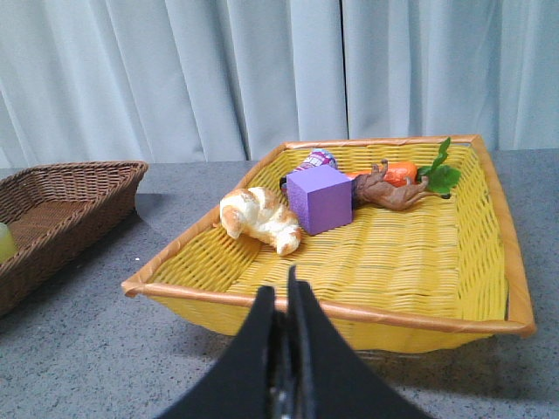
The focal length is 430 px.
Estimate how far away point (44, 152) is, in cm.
93.7
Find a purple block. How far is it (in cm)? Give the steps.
Location: (319, 191)
Opposite edges: (313, 168), (328, 229)
Apparent span = sqrt((328 - 313)^2 + (229 - 168)^2) = 63 px
Real span ≈ 7.8 cm
Depth = focal length * real span / apparent span = 430 * 7.8 / 63 = 53.2 cm
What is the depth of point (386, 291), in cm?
39.7
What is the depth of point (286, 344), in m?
0.099
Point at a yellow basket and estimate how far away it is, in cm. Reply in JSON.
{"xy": [424, 278], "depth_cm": 40.7}
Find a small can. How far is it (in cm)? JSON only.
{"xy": [319, 157], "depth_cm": 58.5}
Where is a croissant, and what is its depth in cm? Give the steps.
Location: (253, 211)
Opposite edges: (220, 202), (300, 232)
Apparent span = sqrt((300 - 220)^2 + (232 - 202)^2) = 85 px
Real span ≈ 9.5 cm
Depth = focal length * real span / apparent span = 430 * 9.5 / 85 = 48.1 cm
